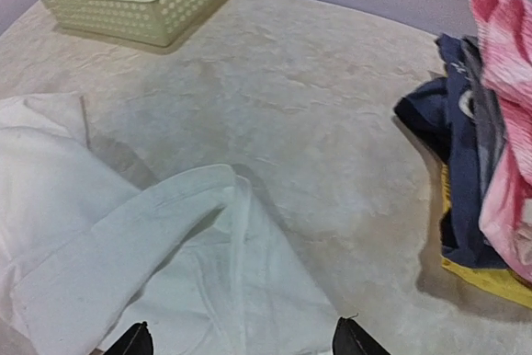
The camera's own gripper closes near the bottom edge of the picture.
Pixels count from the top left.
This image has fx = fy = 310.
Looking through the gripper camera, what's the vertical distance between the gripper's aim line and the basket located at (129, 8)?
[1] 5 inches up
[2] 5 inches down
[1]

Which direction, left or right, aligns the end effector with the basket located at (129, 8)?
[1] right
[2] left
[2]

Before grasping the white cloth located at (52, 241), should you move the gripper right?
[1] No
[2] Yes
[1]

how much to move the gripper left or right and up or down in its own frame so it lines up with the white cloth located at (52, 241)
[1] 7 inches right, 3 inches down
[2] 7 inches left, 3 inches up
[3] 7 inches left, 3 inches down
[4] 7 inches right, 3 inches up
[3]

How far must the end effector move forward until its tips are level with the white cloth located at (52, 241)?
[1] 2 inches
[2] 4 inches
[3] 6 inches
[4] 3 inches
[3]

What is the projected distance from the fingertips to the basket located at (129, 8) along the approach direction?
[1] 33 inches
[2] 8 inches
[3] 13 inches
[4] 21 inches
[3]

